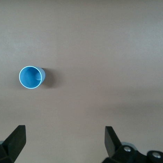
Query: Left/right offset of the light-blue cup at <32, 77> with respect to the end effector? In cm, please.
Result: 16.2 cm to the left.
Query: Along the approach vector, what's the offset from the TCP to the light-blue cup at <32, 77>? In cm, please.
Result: 39.3 cm.
